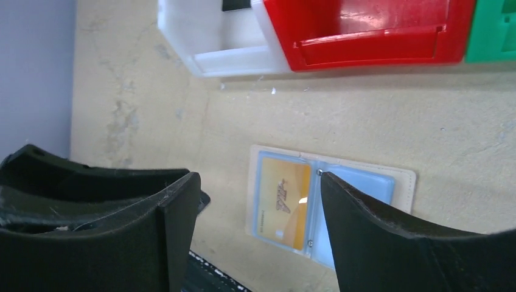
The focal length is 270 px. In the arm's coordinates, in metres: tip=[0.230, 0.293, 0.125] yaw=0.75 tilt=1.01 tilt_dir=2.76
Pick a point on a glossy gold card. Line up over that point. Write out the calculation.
Glossy gold card: at (285, 176)
Going straight down, the gripper lands at: (330, 164)
Error right in the picture ≈ -0.047 m
Error up in the picture ≈ -0.014 m
Picture right, in the arm's axes = (cos(yaw), sin(yaw)) = (cos(0.75), sin(0.75)) = (0.732, 0.682)
Picture up, in the arm's axes = (-sin(yaw), cos(yaw)) = (-0.682, 0.732)
Move = error right · picture right + error up · picture up = -0.047 · (0.732, 0.682) + (-0.014) · (-0.682, 0.732) = (-0.025, -0.042) m
Goal = tip + move = (0.230, 0.293) + (-0.025, -0.042) = (0.205, 0.251) m
Length of the move = √((-0.025)² + (-0.042)²) = 0.049 m
Lined up before moving (within 0.02 m)? 0.049 ≥ 0.02, so no
